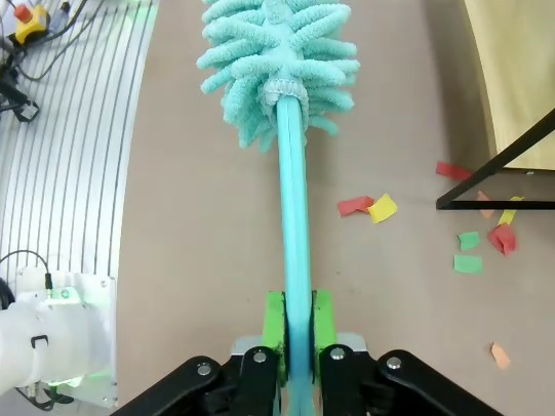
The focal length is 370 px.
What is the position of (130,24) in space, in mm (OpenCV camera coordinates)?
(-276, -349, 613)

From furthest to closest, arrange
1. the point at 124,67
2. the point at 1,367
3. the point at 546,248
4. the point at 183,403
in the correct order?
the point at 124,67
the point at 546,248
the point at 1,367
the point at 183,403

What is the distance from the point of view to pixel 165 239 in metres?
0.483

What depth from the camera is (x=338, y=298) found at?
1.382 feet

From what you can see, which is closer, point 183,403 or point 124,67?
point 183,403

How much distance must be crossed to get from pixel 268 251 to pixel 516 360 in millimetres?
337

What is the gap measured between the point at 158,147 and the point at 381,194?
1.007 ft

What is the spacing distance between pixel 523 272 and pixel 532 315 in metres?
0.055

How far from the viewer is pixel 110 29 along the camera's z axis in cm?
62.4

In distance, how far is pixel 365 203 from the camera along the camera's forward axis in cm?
42.6

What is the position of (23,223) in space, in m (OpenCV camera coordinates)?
(-0.487, 0.031, 0.605)

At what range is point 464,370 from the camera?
373 mm

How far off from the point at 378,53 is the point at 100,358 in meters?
0.581

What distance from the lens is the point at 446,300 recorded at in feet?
1.285

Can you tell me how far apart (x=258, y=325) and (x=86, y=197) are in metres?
0.361

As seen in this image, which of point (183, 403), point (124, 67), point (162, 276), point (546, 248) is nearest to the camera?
point (183, 403)

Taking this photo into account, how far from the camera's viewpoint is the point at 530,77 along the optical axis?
0.799ft

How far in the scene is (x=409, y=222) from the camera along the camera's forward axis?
414mm

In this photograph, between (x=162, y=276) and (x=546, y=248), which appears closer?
(x=546, y=248)

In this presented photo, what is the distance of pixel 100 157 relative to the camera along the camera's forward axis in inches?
22.83

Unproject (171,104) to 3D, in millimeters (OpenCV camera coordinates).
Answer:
(-151, -150, 510)

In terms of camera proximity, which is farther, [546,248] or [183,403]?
[546,248]

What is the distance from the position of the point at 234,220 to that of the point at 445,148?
275 millimetres
